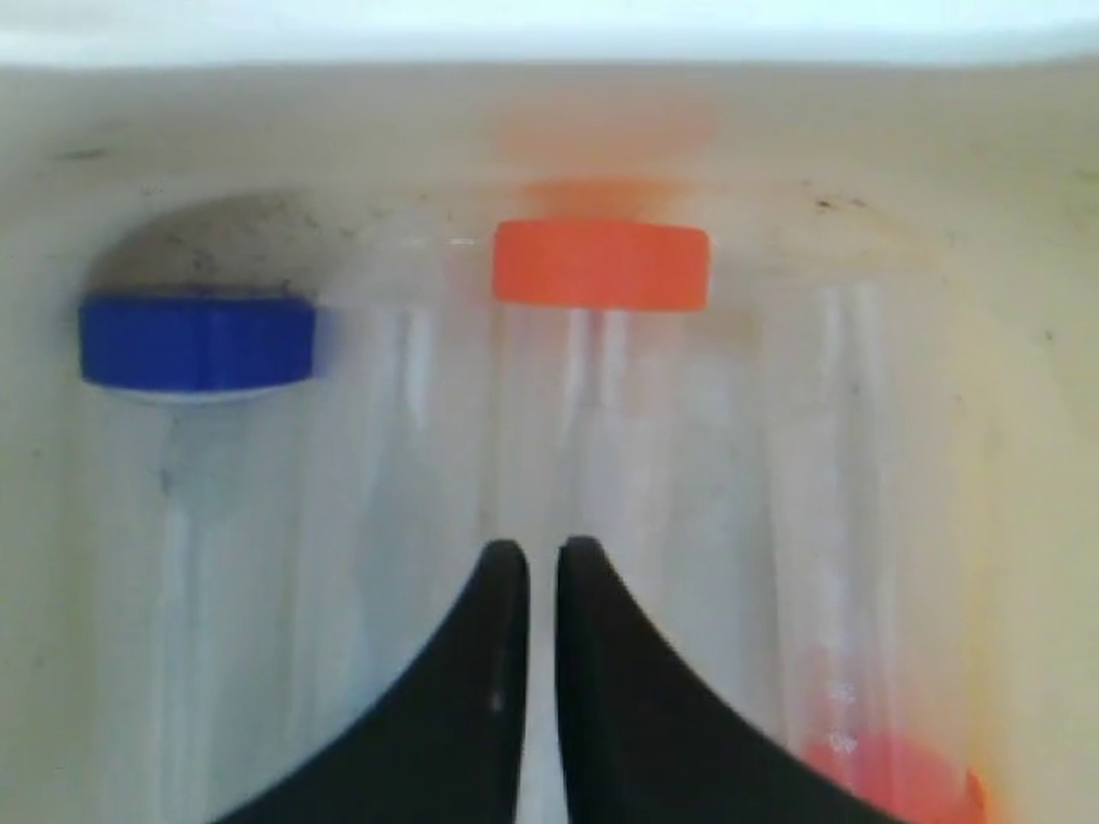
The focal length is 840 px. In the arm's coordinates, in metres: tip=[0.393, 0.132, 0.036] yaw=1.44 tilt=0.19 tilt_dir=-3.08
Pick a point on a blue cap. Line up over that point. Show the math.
Blue cap: at (196, 339)
Going straight down, the gripper lands at: (547, 532)
Gap right in the image ≈ -0.048 m
Gap up in the image ≈ 0.036 m
Image right, in the arm's axes = (cos(yaw), sin(yaw)) = (cos(1.44), sin(1.44)) = (0.130, 0.991)
Image up, in the arm's axes = (-sin(yaw), cos(yaw)) = (-0.991, 0.130)
Move = gap right × image right + gap up × image up = -0.048 × (0.130, 0.991) + 0.036 × (-0.991, 0.130) = (-0.042, -0.043) m
New position = tip + move = (0.393, 0.132) + (-0.042, -0.043) = (0.351, 0.089) m
Distance to move = √((-0.042)² + (-0.043)²) = 0.060 m
Lined up to begin with (within 0.02 m)? 0.060 ≥ 0.02, so no
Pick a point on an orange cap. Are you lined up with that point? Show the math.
Orange cap: at (555, 261)
Going straight down, the gripper lands at: (547, 532)
Gap right in the image ≈ 0.001 m
Gap up in the image ≈ 0.048 m
Image right, in the arm's axes = (cos(yaw), sin(yaw)) = (cos(1.44), sin(1.44)) = (0.130, 0.991)
Image up, in the arm's axes = (-sin(yaw), cos(yaw)) = (-0.991, 0.130)
Move = gap right × image right + gap up × image up = 0.001 × (0.130, 0.991) + 0.048 × (-0.991, 0.130) = (-0.047, 0.007) m
New position = tip + move = (0.393, 0.132) + (-0.047, 0.007) = (0.346, 0.139) m
Distance to move = √((-0.047)² + 0.007²) = 0.048 m
Lined up (within 0.02 m)? 0.048 ≥ 0.02, so no
